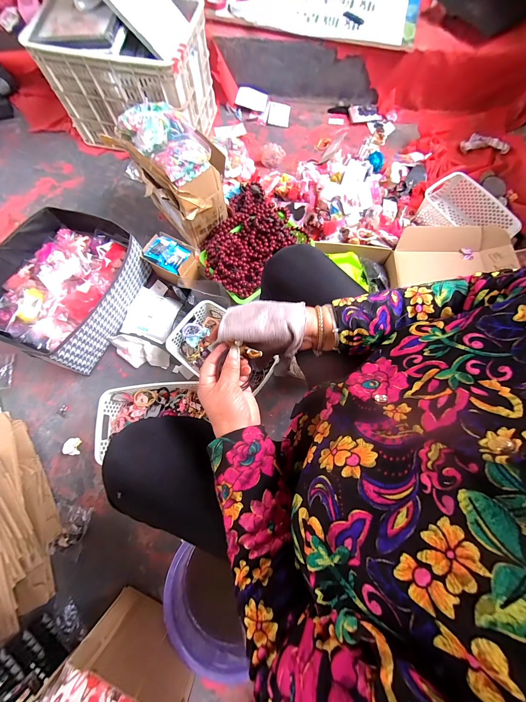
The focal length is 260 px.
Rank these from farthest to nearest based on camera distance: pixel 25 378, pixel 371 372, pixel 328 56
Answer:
1. pixel 328 56
2. pixel 25 378
3. pixel 371 372

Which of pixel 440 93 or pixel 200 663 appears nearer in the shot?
pixel 200 663

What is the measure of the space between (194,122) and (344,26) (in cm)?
73.1

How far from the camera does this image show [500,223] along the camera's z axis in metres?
0.908

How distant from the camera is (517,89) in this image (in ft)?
3.436

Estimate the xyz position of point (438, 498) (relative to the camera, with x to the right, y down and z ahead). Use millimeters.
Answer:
(104, 88, 155)

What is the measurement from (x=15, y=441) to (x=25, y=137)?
1307 millimetres

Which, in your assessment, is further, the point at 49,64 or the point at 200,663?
the point at 49,64

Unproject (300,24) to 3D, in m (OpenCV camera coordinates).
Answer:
(0.152, -1.316, 1.056)

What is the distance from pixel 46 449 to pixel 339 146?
58.37 inches

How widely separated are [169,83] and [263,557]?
4.100 feet

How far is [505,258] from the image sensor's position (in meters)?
0.798

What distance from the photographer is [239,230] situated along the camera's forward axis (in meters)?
0.873

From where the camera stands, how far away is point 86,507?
2.257ft

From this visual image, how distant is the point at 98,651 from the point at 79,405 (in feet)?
1.800

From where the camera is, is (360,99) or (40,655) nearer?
(40,655)

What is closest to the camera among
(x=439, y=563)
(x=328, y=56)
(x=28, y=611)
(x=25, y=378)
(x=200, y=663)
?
(x=439, y=563)

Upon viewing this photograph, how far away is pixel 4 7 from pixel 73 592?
6.712 ft

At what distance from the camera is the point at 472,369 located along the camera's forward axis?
0.651ft

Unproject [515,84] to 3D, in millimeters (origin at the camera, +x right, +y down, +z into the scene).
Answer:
(1004, -1058, 1041)

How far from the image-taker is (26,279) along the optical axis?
0.761 meters

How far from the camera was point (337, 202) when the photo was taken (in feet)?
2.924

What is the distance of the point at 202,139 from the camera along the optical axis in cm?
71.4
